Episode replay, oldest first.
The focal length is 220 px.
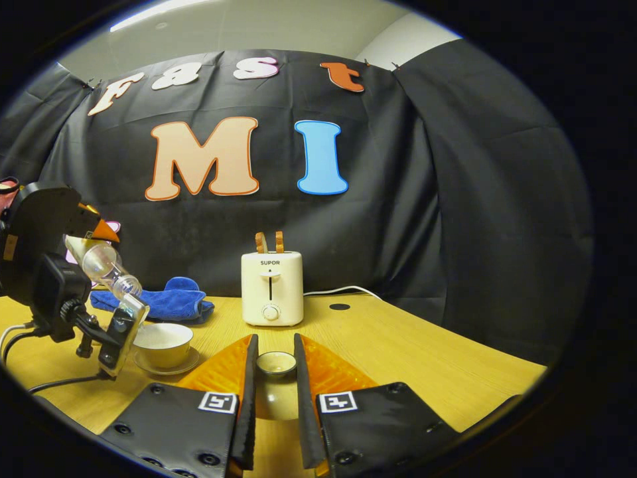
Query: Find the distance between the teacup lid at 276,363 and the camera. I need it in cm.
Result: around 10 cm
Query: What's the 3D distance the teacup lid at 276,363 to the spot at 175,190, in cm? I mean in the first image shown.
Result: around 67 cm
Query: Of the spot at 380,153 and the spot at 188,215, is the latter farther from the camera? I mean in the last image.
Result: no
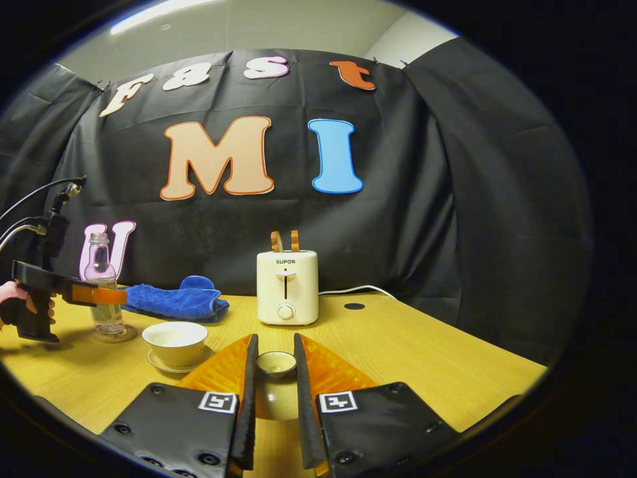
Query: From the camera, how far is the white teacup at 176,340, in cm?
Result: around 20 cm
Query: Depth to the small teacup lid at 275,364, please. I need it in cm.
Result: around 10 cm
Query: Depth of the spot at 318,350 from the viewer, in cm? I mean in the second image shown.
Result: around 11 cm
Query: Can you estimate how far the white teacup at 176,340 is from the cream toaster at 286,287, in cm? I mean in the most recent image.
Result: around 23 cm
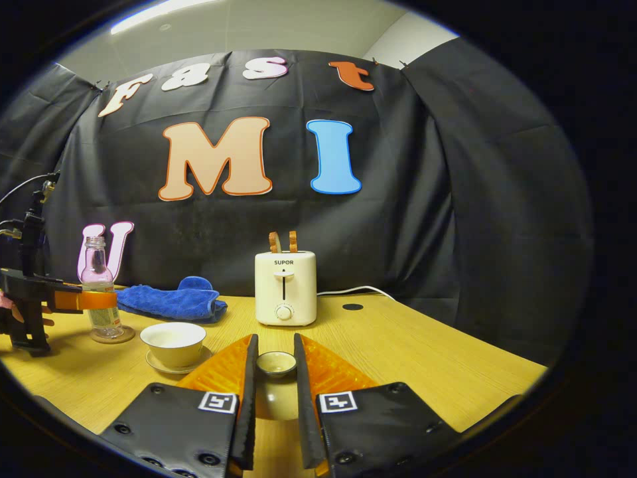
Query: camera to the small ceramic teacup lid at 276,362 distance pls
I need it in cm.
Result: around 10 cm
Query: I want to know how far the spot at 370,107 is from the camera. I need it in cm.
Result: around 70 cm
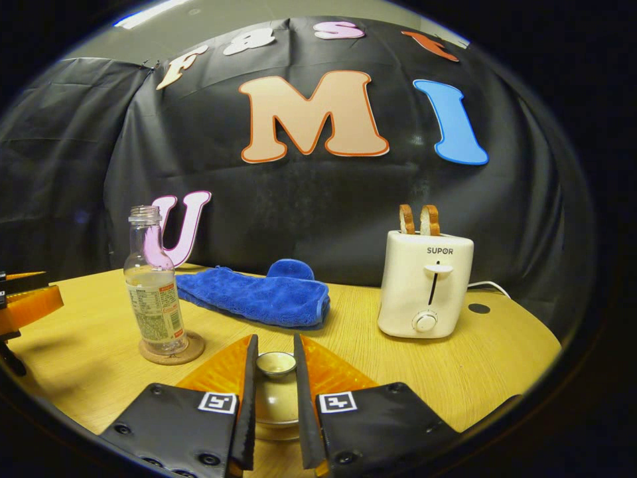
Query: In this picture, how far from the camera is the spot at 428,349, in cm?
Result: around 24 cm
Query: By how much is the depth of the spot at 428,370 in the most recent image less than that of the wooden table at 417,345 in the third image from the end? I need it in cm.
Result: 9 cm
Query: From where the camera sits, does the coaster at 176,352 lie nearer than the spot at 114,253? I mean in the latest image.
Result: yes
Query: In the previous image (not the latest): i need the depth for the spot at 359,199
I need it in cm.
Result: around 67 cm
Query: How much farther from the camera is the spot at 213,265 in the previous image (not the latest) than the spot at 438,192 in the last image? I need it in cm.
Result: 18 cm
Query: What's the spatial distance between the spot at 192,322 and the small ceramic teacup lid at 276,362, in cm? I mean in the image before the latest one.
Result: around 37 cm
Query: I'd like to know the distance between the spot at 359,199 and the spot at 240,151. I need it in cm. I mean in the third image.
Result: around 43 cm
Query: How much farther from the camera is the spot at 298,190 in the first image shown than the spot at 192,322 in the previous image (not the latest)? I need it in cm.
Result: 30 cm
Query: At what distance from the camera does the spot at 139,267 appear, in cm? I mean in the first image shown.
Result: around 53 cm
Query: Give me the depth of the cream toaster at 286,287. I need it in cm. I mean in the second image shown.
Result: around 40 cm
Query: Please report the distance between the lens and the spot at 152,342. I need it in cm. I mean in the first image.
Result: around 16 cm
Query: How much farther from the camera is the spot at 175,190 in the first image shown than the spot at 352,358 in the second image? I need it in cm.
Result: 29 cm
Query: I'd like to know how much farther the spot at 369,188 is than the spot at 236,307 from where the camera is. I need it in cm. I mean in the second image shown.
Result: around 14 cm
